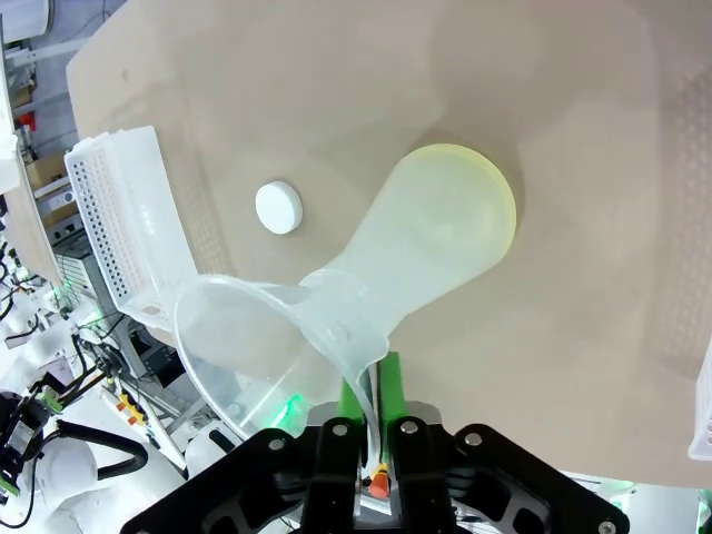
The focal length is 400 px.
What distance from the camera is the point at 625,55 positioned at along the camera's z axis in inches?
7.44

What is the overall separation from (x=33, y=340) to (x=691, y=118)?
1941 millimetres

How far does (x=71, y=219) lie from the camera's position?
2803 millimetres

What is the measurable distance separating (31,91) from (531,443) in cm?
450.4

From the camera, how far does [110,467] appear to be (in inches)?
19.50

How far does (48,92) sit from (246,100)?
361.1cm

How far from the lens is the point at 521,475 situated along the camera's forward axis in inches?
3.24

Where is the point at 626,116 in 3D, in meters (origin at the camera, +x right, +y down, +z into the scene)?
(0.175, -0.102, 0.207)

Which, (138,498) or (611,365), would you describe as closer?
(611,365)

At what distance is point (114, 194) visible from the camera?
23.16 inches

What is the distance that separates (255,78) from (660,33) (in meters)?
0.342

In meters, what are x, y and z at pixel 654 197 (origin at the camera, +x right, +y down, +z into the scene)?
(0.202, -0.051, 0.218)

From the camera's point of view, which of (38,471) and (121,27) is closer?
(38,471)

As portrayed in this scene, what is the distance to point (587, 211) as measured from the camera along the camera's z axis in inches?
9.88

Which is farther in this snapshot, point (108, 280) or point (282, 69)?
point (108, 280)

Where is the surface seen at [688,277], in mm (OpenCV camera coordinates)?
(240, 4, 223)

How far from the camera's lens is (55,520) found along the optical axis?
0.546m

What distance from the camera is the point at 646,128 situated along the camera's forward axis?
20.3cm

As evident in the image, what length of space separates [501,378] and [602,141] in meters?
0.229

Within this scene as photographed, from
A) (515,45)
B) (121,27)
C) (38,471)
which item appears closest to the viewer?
(515,45)

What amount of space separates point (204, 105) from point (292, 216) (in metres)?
0.169

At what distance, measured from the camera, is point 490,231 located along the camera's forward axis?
0.267m

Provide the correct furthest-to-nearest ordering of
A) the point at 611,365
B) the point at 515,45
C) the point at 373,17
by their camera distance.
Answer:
1. the point at 611,365
2. the point at 373,17
3. the point at 515,45
